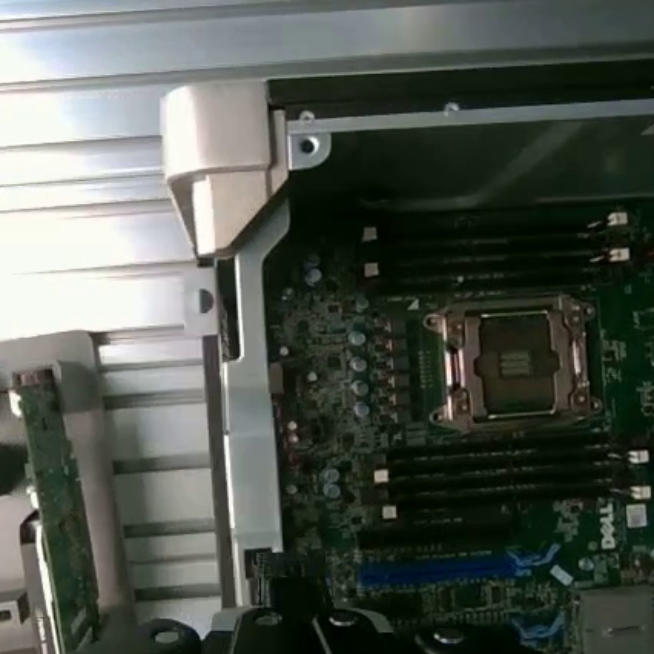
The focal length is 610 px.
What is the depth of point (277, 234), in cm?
22.0
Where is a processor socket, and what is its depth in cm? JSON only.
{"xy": [515, 352], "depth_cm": 35.2}
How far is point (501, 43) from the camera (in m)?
0.362
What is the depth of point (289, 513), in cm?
35.3
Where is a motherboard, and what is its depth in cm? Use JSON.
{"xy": [511, 387], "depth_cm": 35.2}
